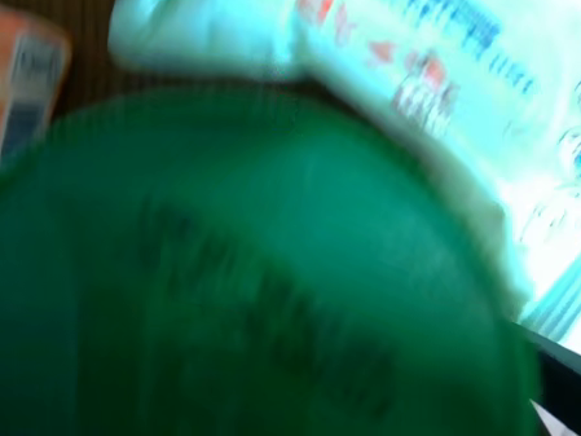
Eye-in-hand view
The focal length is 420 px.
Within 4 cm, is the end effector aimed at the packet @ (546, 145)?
nope

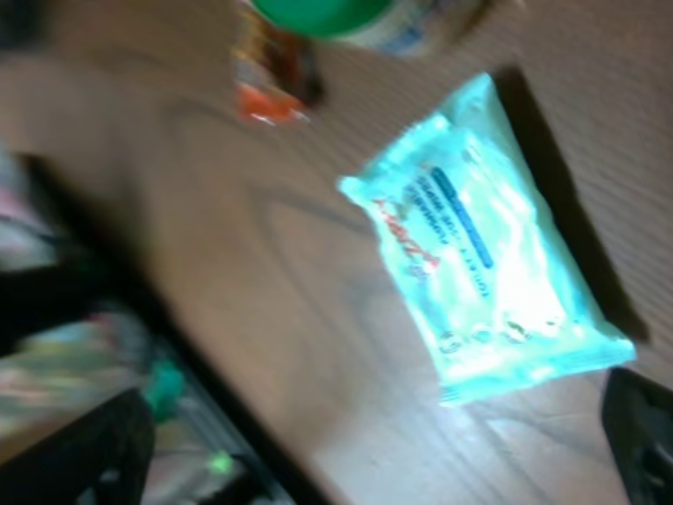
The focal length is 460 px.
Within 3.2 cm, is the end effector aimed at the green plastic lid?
nope

